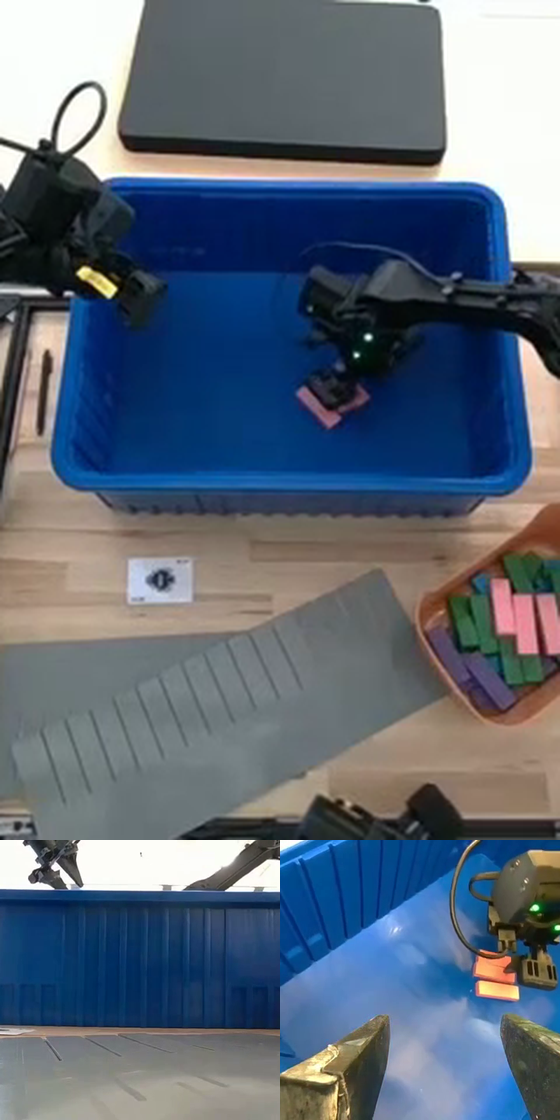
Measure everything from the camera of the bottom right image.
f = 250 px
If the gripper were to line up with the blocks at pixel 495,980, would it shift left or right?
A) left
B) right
B) right
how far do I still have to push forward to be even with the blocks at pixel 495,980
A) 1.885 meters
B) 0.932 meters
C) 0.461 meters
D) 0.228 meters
D) 0.228 meters
